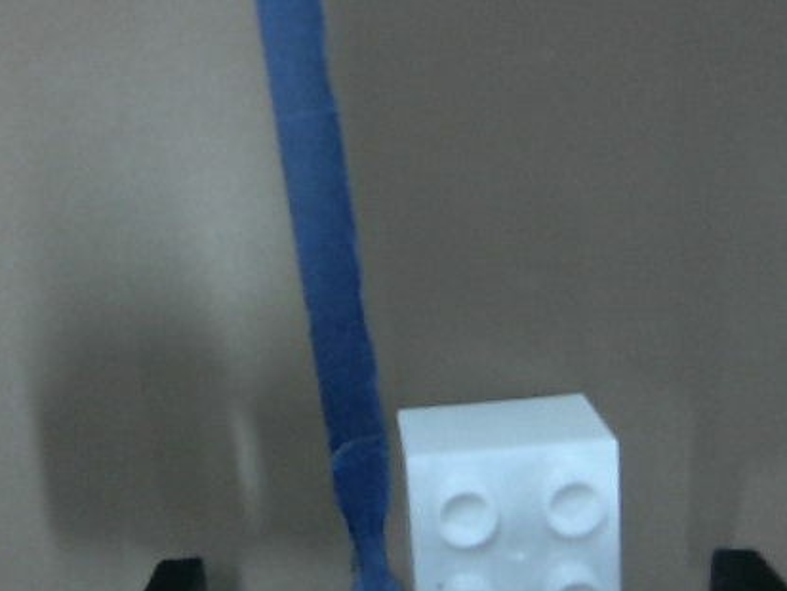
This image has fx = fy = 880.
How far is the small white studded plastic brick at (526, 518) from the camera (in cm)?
13.7
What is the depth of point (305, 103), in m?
0.14
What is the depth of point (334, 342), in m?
0.15
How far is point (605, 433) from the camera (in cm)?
14.0
